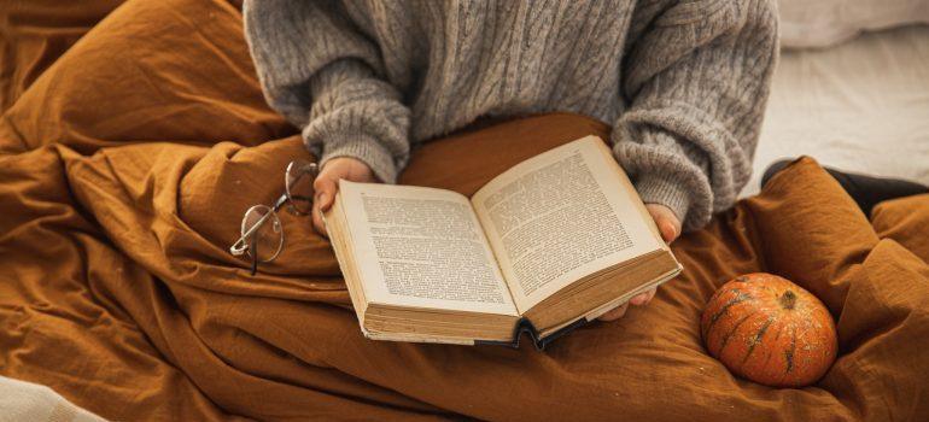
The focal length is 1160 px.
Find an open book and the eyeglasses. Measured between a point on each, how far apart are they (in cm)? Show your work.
Open book: at (498, 250), depth ≈ 94.9 cm
Eyeglasses: at (268, 220), depth ≈ 102.4 cm
Gap across the image ≈ 20.3 cm
Depth gap = 102.4 - 94.9 = 7.5 cm
Total distance = sqrt(gap across the image^2 + depth gap^2) = sqrt(20.3^2 + 7.5^2) = 21.6 cm
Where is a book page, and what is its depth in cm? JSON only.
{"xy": [561, 218], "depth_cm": 93.5}
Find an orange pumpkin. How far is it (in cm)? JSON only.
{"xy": [770, 330], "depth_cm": 92.6}
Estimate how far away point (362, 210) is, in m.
0.948
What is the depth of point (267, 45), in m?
1.078
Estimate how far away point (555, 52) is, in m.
1.032
